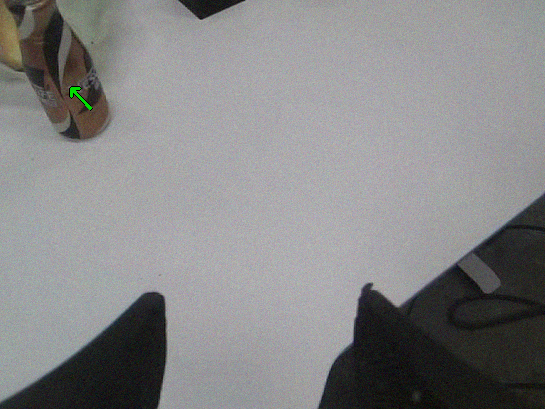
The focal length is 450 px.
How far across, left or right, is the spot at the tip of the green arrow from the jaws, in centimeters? Left by 16.3 cm
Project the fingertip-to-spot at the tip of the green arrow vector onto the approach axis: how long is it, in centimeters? 30.6 cm
